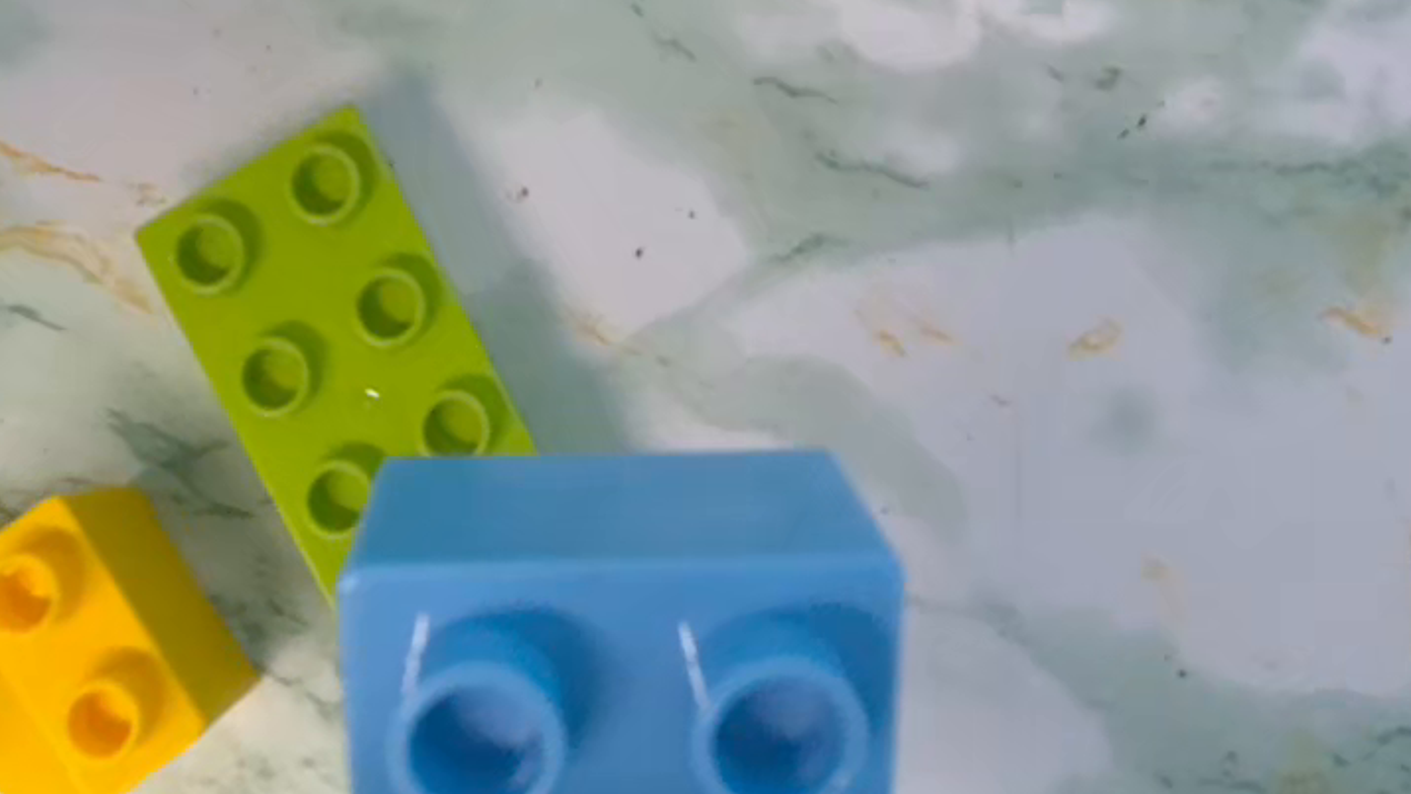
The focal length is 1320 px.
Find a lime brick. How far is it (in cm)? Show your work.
Location: (316, 305)
Edge pixels: (227, 409), (451, 288)
Span in the image = sqrt((451 - 227)^2 + (409 - 288)^2) = 255 px
True span: about 3.1 cm
Distance from the camera = focal length * true span / span in the image = 1320 * 3.1 / 255 = 16.0 cm
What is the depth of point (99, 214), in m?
0.182
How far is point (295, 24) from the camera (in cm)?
18.3
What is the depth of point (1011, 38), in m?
0.187
